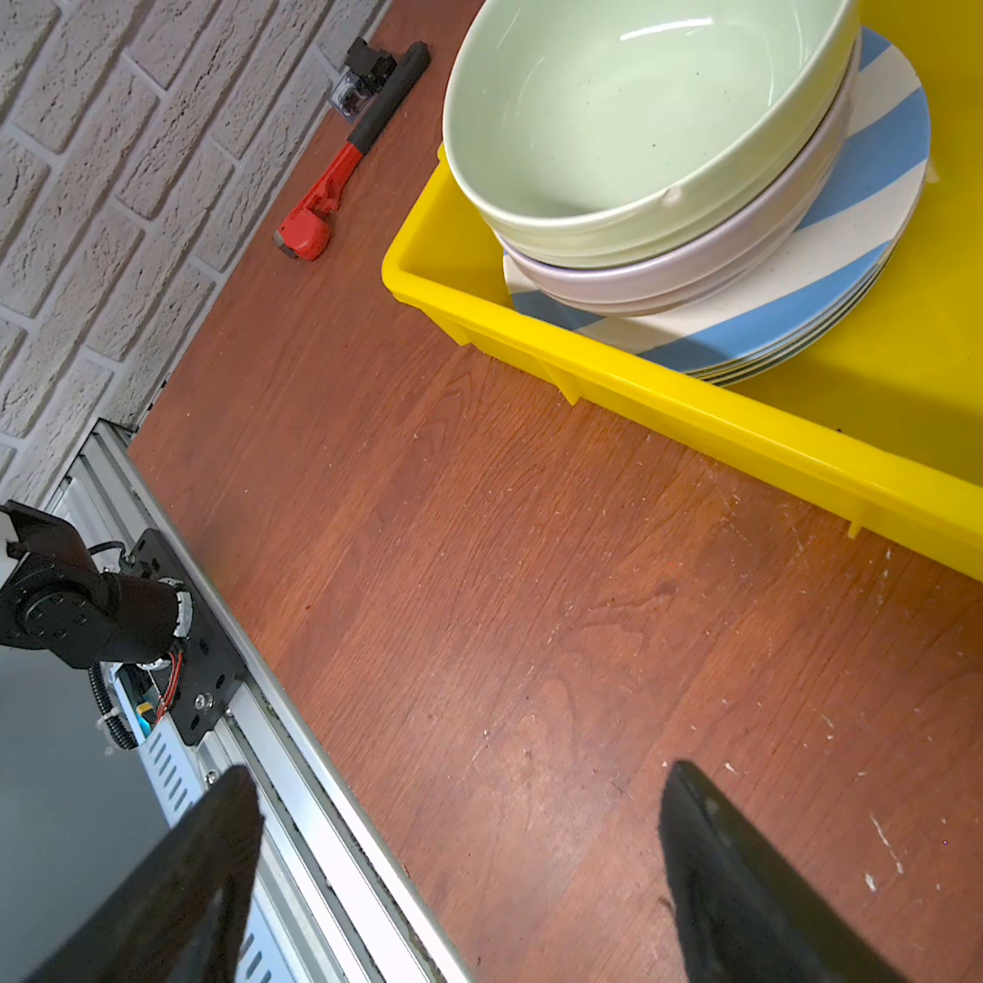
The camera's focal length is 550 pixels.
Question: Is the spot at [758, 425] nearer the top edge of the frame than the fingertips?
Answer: Yes.

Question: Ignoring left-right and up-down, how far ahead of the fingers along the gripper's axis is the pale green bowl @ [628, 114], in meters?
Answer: About 0.248 m, forward only.

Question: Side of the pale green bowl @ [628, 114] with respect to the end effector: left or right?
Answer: From what I can see, right.

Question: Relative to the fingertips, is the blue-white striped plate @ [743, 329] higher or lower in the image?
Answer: The blue-white striped plate @ [743, 329] is higher in the image.

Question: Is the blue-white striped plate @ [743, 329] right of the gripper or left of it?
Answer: Confirmed: right.

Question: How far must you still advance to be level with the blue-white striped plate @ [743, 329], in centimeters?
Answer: Close to 19.2 cm.

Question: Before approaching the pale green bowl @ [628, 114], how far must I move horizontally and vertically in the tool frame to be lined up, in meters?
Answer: Move 0.086 m right and 0.115 m up.

